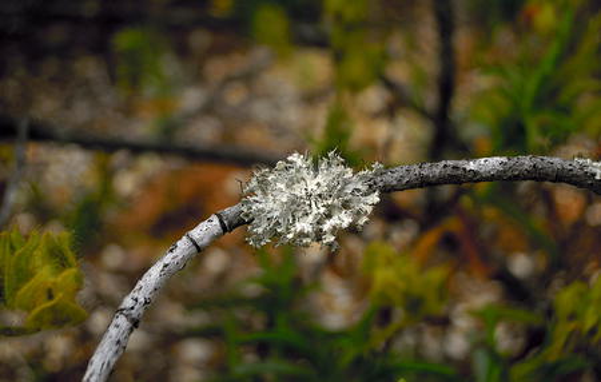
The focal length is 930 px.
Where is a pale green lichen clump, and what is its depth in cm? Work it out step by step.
Location: (306, 201)
Edges: (242, 213), (375, 190)
Apparent size = sqrt((375 - 242)**2 + (213 - 190)**2) = 135 px
Physical size ~ 4.0 cm
Depth = focal length * physical size / apparent size = 930 * 4.0 / 135 = 27.6 cm
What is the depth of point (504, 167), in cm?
26.8
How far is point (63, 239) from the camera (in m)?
0.286
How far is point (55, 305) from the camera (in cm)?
27.9
